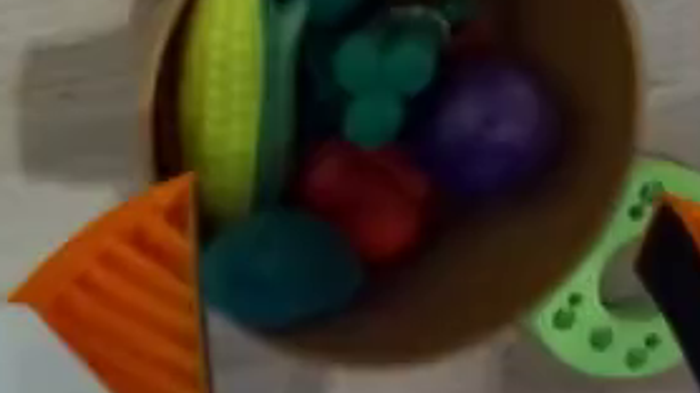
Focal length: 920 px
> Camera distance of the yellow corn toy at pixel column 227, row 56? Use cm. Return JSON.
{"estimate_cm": 24.5}
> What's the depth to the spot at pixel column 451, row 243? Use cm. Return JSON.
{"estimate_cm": 31.9}
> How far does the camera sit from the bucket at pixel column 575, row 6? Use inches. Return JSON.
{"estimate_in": 11.1}
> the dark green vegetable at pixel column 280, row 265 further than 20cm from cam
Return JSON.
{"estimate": true}
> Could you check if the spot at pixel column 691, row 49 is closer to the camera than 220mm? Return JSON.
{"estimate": false}
